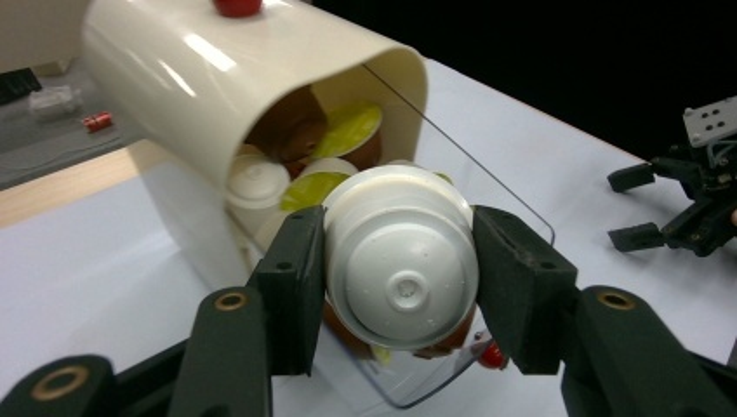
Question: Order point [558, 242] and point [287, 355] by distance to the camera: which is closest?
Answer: That would be point [287, 355].

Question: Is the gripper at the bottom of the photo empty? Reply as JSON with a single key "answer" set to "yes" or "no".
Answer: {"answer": "no"}

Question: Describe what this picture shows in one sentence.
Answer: A dark gripper holds a small white capsule in front of an open cream-colored container of white and brown capsules, some with yellow-green lids, on a white table.

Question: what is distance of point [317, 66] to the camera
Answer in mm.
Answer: Depth: 148 millimetres.

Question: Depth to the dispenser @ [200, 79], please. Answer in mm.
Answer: Roughly 148 millimetres.

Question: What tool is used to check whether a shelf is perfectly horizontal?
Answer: A spirit level

